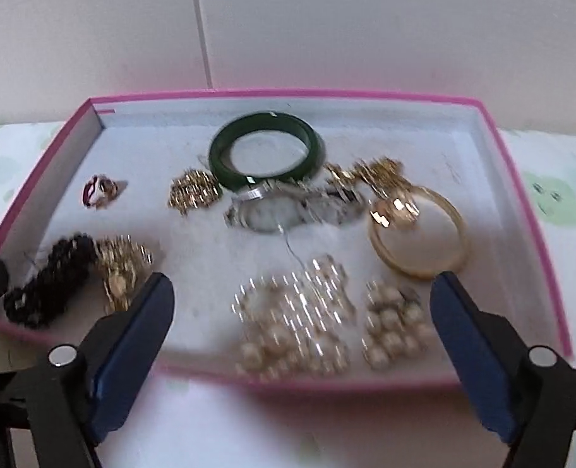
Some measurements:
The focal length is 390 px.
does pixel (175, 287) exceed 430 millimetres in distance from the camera No.
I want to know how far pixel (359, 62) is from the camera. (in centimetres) 23.9 centimetres.
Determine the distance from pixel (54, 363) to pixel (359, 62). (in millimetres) 243 millimetres.
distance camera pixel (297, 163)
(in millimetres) 223 millimetres.
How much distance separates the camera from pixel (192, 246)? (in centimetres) 20.9 centimetres.
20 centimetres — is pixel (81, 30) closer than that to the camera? No.
